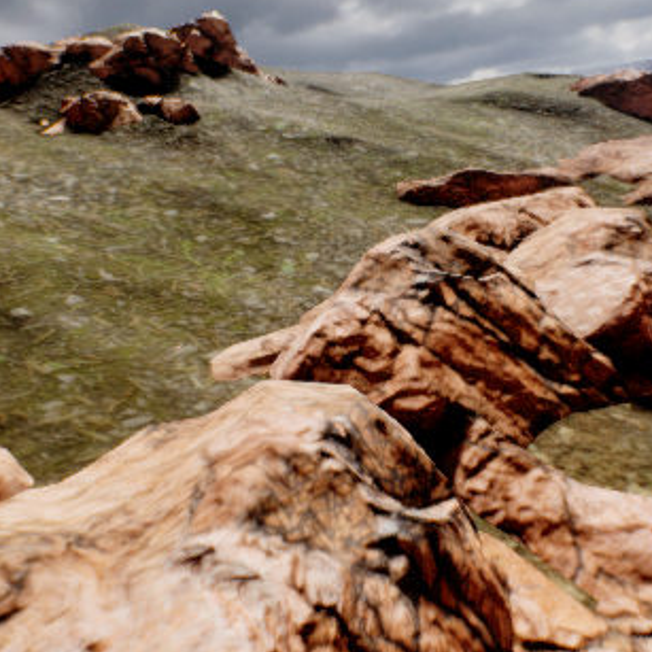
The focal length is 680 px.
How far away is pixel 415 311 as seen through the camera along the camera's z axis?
103 ft

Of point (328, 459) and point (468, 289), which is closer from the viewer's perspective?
point (328, 459)

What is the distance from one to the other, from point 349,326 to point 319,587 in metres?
15.2

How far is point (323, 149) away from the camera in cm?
6658

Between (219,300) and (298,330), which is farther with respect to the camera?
(219,300)

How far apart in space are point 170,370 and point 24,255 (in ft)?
42.0

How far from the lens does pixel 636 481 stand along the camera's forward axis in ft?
93.4

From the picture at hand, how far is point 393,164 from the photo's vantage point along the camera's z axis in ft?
215

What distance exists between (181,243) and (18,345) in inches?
619

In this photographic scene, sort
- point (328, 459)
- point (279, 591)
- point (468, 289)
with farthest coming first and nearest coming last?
point (468, 289) → point (328, 459) → point (279, 591)

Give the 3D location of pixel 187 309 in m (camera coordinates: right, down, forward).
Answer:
(-7.57, -1.08, 38.33)

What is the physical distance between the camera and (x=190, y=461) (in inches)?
885

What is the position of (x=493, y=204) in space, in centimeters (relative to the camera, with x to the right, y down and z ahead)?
(1290, -937, 5071)

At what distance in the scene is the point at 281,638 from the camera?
15363mm

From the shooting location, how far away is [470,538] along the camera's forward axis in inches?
867

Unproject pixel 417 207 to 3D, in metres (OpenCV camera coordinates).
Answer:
(7.98, -10.42, 57.69)

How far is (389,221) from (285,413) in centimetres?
3323

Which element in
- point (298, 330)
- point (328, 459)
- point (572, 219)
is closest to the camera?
point (328, 459)

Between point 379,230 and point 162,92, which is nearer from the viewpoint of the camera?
point 379,230

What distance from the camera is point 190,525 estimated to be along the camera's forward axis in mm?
19568

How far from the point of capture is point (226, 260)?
44.9m

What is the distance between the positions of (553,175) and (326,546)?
53.1 metres

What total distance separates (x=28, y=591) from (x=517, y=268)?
109 feet
